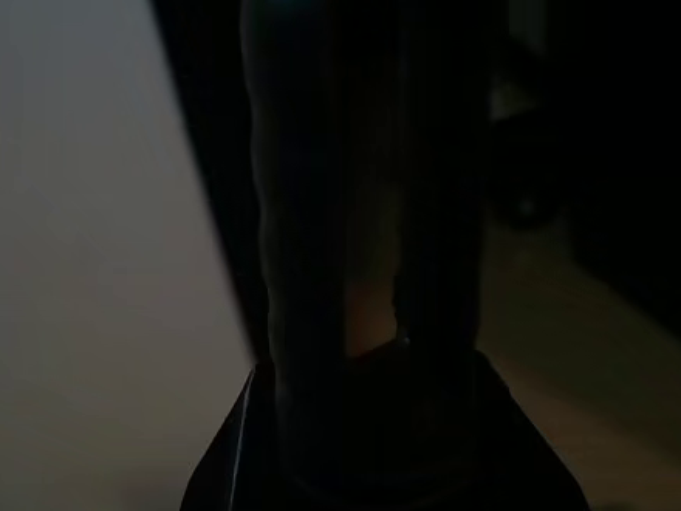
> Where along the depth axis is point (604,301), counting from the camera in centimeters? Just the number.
83.9
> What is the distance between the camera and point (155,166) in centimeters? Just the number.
37.9
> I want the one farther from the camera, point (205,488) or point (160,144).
point (160,144)
